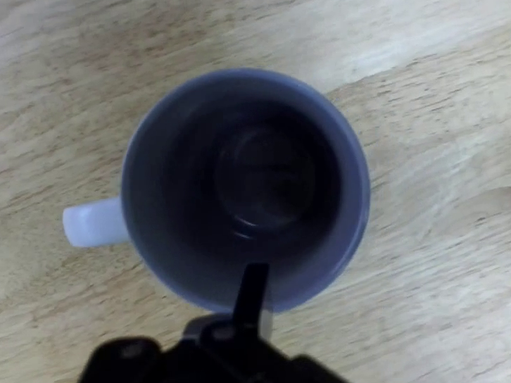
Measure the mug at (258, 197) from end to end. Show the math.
Real size ~ 8.3 cm
Endpoints: (132, 137), (357, 245)
Apparent size = sqrt((357 - 132)**2 + (245 - 137)**2) = 250 px
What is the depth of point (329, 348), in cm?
31.8
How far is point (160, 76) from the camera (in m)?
0.291
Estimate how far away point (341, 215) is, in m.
0.201
